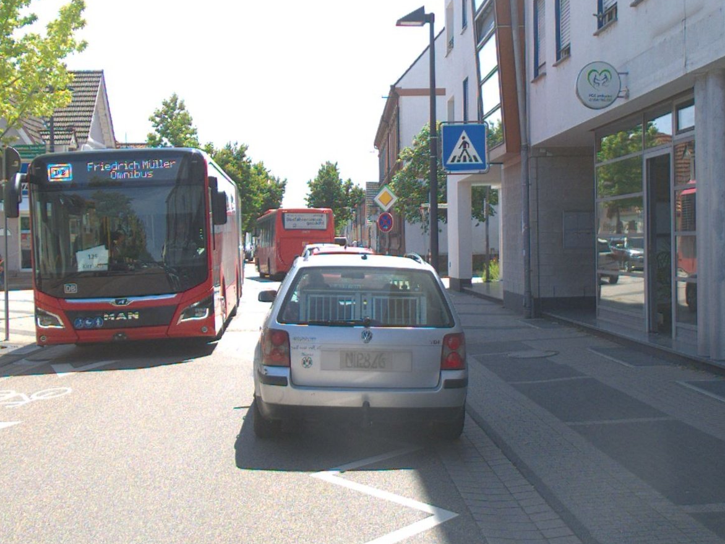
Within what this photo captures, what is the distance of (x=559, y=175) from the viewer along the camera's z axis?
19347 millimetres

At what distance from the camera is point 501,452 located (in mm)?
7619

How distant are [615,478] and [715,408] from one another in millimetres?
2640

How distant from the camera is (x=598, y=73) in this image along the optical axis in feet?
43.1

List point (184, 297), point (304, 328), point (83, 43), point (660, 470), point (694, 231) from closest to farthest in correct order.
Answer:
1. point (660, 470)
2. point (304, 328)
3. point (694, 231)
4. point (184, 297)
5. point (83, 43)

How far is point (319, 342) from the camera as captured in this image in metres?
7.32

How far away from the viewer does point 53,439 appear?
8.33 meters

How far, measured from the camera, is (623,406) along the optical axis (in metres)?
9.29

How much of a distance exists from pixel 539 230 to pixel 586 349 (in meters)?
5.93

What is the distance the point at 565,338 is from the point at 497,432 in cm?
732

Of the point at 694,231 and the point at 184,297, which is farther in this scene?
the point at 184,297

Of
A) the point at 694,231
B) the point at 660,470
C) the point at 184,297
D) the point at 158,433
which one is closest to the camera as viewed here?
the point at 660,470

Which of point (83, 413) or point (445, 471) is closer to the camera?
point (445, 471)

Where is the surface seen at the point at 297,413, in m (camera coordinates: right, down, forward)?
(-0.47, 0.98, 7.30)

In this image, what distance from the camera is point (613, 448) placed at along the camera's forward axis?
7559 mm

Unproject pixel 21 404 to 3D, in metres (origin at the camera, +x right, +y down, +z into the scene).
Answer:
(-3.49, 1.29, 10.30)

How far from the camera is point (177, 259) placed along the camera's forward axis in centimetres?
1436

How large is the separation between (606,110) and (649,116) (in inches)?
34.9

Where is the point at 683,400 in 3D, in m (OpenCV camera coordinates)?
(3.00, 1.14, 9.32)

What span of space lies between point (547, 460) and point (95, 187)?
9.22 m

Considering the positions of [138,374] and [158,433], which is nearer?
[158,433]

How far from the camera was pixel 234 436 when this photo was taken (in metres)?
8.20

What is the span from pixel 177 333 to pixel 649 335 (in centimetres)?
668
